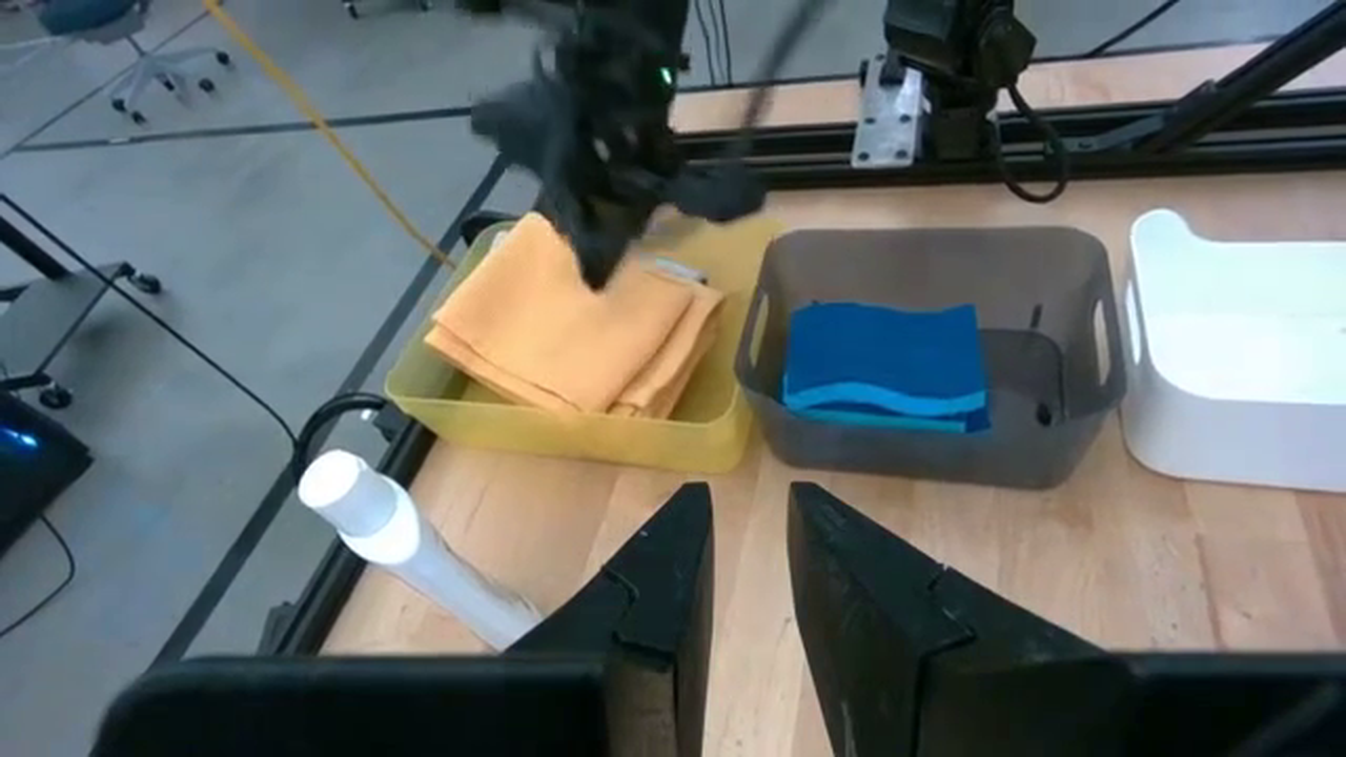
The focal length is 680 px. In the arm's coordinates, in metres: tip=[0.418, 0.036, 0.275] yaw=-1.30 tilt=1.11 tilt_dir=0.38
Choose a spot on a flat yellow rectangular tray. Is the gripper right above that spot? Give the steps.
Flat yellow rectangular tray: pixel (705, 430)
Where the gripper would land: below the image
Gap right in the image ≈ -0.040 m
Gap up in the image ≈ 0.189 m
Image right, in the arm's axes = (cos(yaw), sin(yaw)) = (cos(-1.30), sin(-1.30)) = (0.267, -0.964)
Image up, in the arm's axes = (-sin(yaw), cos(yaw)) = (0.964, 0.267)
Move = gap right * image right + gap up * image up = -0.040 * (0.267, -0.964) + 0.189 * (0.964, 0.267) = (0.172, 0.089) m
New position = tip + move = (0.418, 0.036) + (0.172, 0.089) = (0.590, 0.125) m
Distance to move = sqrt(0.172^2 + 0.089^2) = 0.194 m
Lined up (within 0.02 m)? 0.194 >= 0.02, so no
